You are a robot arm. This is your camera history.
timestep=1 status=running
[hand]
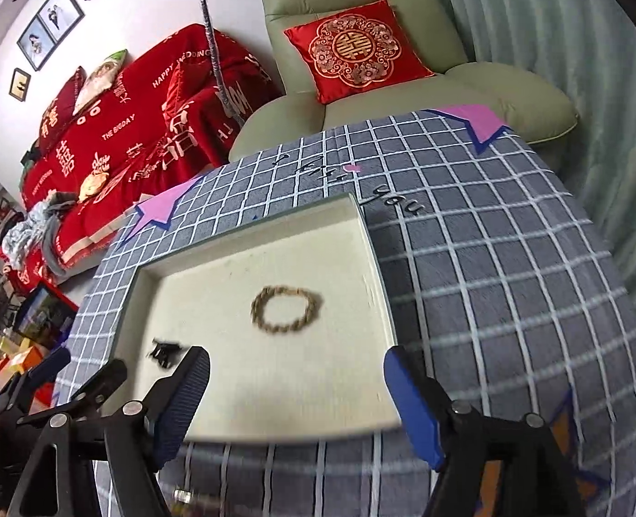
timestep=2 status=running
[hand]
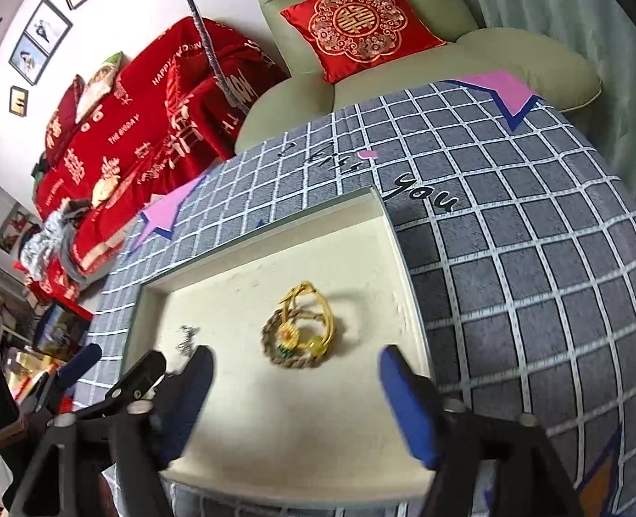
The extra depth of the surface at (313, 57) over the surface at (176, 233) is 40.7 cm.
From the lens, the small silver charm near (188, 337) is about 25.1 cm away.
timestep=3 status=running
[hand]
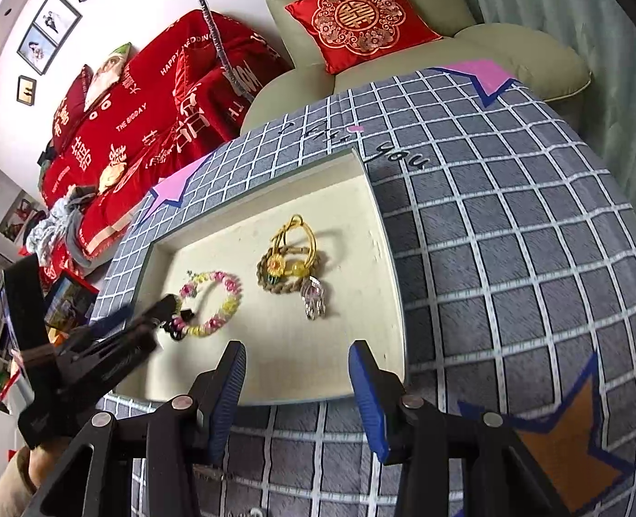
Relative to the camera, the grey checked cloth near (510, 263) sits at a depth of 16.7 cm.
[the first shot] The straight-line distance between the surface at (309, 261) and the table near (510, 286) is 18.7 cm.
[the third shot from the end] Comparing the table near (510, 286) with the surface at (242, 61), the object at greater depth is the surface at (242, 61).
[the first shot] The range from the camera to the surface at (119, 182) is 102.3 cm.
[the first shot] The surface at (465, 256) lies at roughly 22.5 cm from the camera.
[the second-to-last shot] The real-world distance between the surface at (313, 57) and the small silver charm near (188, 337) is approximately 95.3 cm.
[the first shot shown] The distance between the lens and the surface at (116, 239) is 48.1 cm.
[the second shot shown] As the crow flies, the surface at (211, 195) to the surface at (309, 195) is 18.6 cm.
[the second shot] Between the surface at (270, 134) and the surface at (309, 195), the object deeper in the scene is the surface at (270, 134).
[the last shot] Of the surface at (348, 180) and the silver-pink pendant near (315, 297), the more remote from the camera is the surface at (348, 180).
